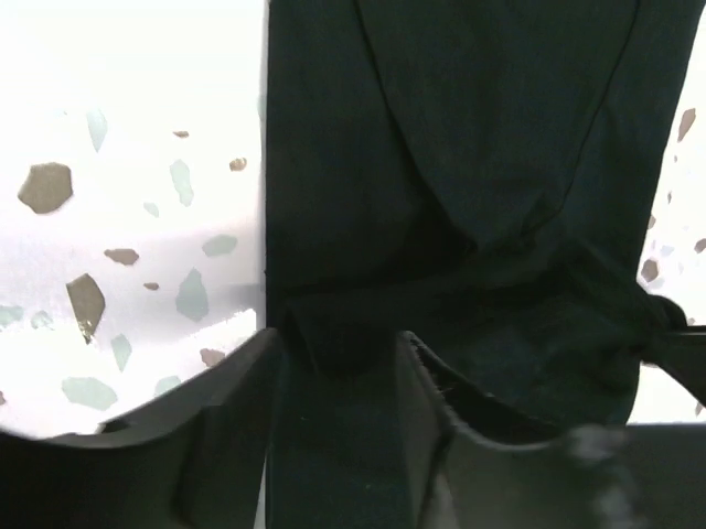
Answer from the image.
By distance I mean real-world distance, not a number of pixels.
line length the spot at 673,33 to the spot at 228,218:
249 mm.
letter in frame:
No.
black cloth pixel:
496,165
